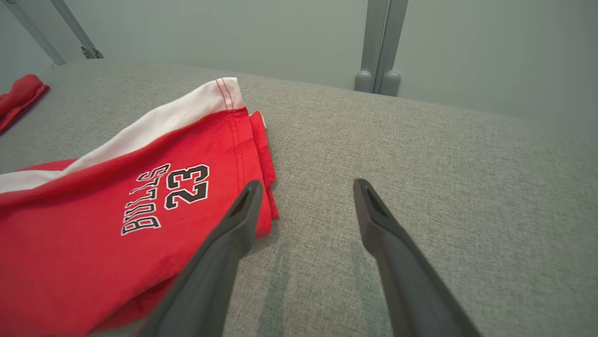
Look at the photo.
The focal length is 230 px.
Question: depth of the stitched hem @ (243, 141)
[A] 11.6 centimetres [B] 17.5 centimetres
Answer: [B]

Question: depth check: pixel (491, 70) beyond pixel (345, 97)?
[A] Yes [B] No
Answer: [A]

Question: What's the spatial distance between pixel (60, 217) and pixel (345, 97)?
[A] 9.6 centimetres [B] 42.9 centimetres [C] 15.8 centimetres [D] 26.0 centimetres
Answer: [D]

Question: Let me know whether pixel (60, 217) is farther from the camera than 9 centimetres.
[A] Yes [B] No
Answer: [A]

